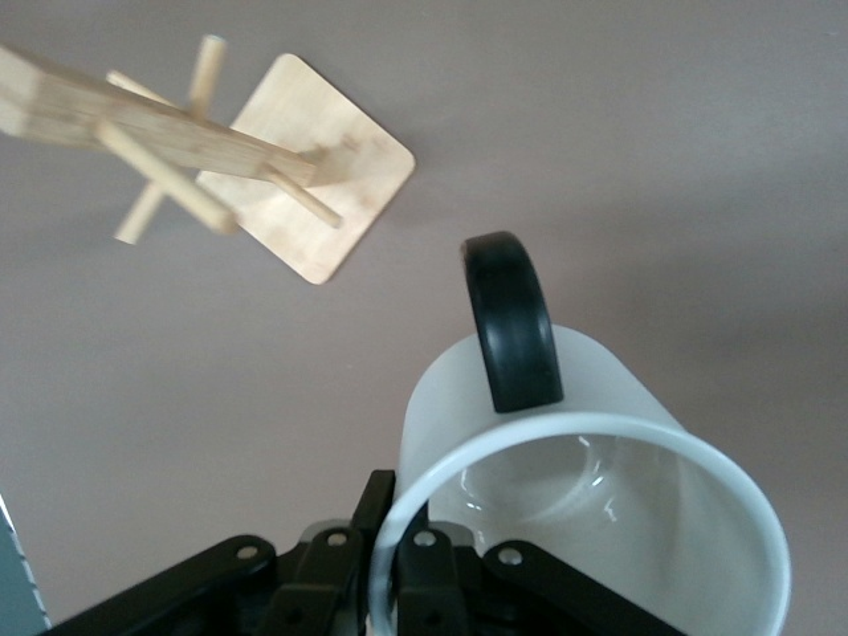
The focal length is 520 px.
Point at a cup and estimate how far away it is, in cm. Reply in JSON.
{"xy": [590, 476], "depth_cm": 20.4}
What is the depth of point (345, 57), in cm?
48.1
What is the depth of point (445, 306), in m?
0.520
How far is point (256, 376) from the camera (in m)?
0.550
